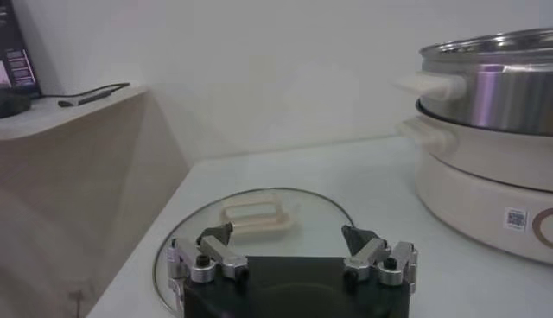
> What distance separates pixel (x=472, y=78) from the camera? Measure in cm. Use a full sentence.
Relative to the camera, pixel (x=472, y=78) sits at a depth of 27.6 cm.
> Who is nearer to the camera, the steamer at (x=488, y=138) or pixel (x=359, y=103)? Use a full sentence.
In the depth comparison of the steamer at (x=488, y=138) and pixel (x=359, y=103), the closer one is the steamer at (x=488, y=138).
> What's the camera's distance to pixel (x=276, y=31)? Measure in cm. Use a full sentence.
The camera is separated from pixel (x=276, y=31) by 61.5 cm.
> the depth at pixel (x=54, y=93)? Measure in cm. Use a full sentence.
Pixel (x=54, y=93) lies at roughly 67.6 cm from the camera.
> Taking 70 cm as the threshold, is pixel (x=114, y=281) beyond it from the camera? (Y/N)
N
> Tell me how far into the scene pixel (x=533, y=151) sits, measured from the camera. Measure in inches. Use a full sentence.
The depth of pixel (x=533, y=151) is 10.1 in.
